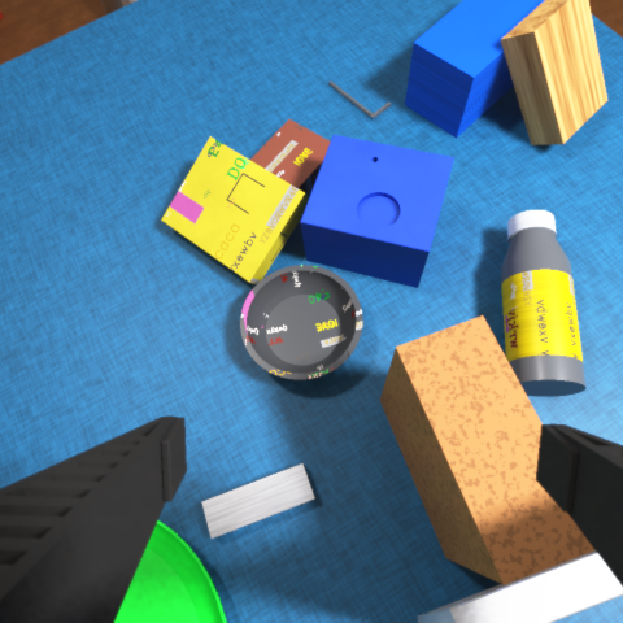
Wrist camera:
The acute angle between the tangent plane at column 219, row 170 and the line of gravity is 68 degrees.
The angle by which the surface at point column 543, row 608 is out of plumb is 79 degrees.
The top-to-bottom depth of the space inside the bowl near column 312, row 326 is 18 millimetres.
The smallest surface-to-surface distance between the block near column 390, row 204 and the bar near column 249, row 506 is 143 millimetres.
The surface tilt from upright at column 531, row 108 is 0 degrees.
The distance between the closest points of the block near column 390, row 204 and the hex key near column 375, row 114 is 69 millimetres.
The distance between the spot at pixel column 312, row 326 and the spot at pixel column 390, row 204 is 99 millimetres.
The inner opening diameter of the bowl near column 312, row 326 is 75 millimetres.
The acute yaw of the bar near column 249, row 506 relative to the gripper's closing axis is 21 degrees.
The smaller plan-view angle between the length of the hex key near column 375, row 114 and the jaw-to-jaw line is 49 degrees.
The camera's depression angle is 67 degrees.
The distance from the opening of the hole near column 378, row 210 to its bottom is 4 millimetres.
